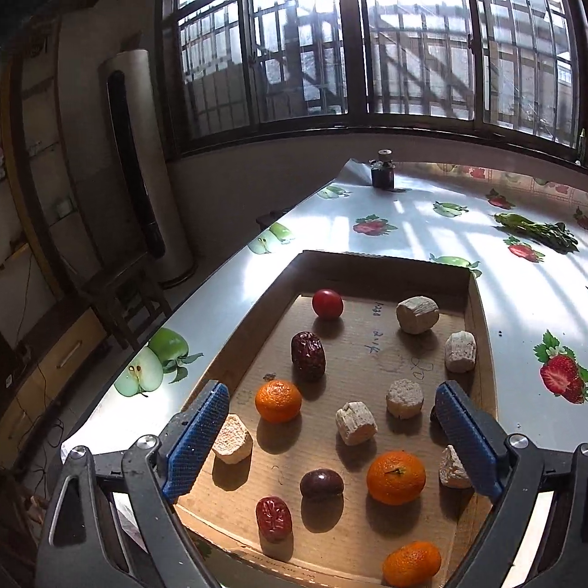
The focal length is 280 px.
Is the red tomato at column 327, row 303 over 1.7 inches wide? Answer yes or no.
no
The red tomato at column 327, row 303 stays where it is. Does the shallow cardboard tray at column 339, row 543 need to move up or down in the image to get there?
up
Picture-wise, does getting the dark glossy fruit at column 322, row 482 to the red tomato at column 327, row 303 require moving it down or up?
up
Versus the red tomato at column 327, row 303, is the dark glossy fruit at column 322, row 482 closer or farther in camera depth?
closer
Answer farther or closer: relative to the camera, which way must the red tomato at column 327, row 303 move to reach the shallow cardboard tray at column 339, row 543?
closer
